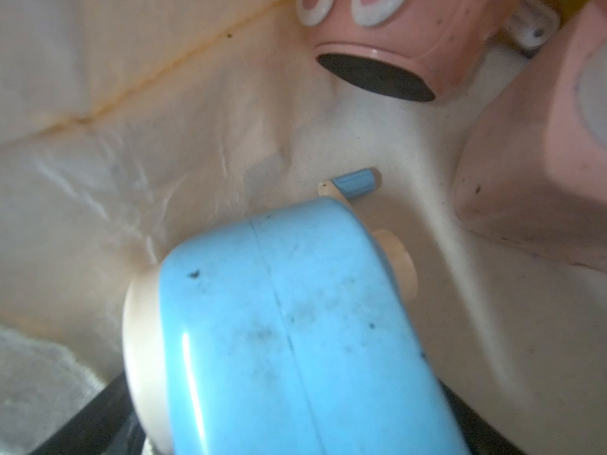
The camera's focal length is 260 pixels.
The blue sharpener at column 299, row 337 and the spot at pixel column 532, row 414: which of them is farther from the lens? spot at pixel column 532, row 414
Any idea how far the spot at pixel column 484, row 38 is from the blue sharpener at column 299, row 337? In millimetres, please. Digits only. 111
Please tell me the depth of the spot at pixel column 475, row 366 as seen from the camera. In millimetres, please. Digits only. 118
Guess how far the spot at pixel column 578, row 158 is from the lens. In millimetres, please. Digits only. 72
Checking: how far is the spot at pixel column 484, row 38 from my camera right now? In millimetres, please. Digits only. 97
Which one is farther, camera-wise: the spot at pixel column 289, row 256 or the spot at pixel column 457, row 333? spot at pixel column 457, row 333
